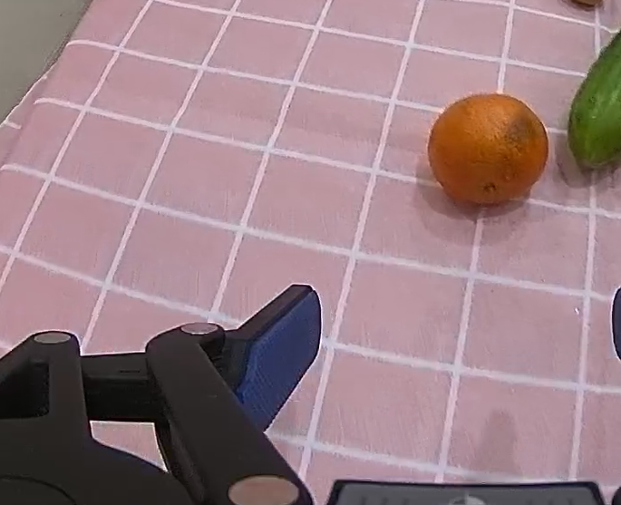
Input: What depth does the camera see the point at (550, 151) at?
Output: 0.296 m
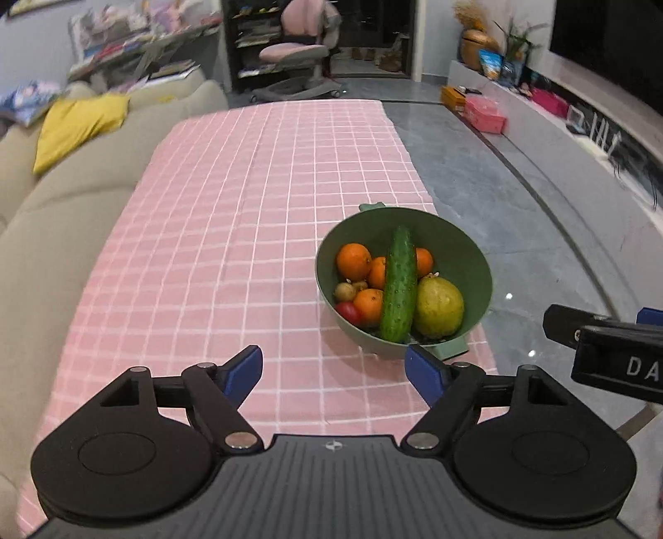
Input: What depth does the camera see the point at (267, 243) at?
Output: 0.460 m
